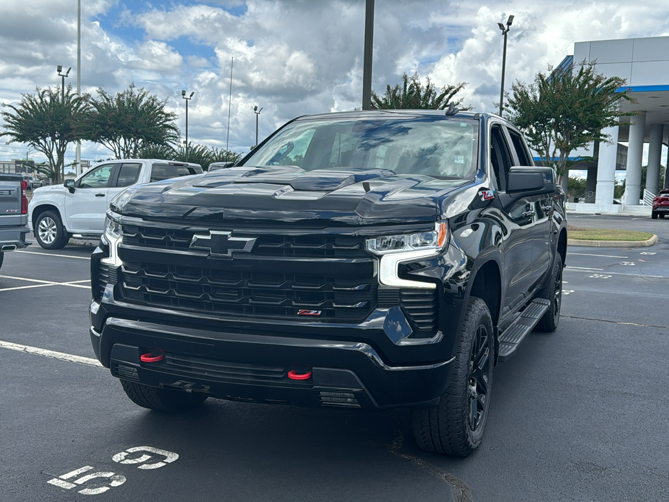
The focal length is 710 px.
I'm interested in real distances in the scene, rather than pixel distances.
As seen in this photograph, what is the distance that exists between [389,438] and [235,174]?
6.06 ft

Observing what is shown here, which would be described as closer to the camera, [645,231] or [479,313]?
[479,313]

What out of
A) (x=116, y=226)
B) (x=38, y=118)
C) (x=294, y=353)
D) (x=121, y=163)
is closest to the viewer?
(x=294, y=353)

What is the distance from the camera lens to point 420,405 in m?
3.42

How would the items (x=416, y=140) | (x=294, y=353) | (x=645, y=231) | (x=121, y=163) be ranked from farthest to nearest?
1. (x=645, y=231)
2. (x=121, y=163)
3. (x=416, y=140)
4. (x=294, y=353)

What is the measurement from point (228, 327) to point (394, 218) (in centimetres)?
94

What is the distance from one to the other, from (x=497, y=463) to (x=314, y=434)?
1.08m

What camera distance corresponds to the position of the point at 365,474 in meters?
3.65

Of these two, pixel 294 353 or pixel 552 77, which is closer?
pixel 294 353

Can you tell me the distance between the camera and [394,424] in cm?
442

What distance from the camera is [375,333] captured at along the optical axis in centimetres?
325

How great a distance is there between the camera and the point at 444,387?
11.3 ft

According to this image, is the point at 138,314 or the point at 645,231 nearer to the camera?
the point at 138,314

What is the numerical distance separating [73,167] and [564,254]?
34.7m

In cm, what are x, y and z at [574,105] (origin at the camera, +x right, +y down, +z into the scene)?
(829, -504, 2430)

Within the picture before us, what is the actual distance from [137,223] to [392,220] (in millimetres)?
1340

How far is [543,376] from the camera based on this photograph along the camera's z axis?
5.58 metres

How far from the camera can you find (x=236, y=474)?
12.0ft

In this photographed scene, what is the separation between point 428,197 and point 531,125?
78.7 ft

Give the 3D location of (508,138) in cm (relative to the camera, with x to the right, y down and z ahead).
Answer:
(141, -91, 572)

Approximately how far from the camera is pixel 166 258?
11.8 ft

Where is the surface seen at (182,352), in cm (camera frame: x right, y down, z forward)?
(-73, 49, 351)

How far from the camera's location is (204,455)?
389 centimetres
